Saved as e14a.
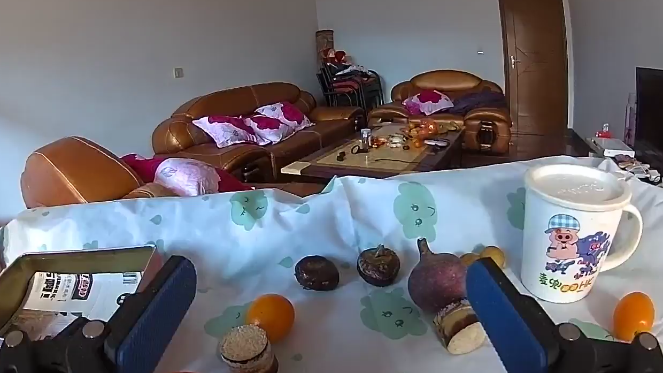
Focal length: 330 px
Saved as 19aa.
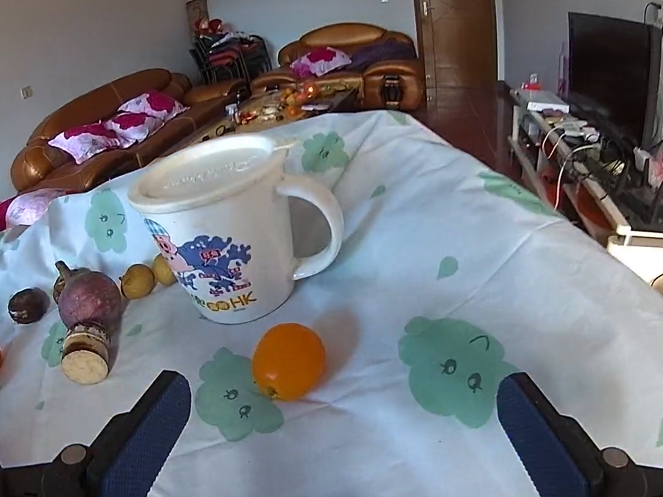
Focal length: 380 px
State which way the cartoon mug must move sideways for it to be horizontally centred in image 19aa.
right
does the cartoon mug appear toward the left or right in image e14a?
right
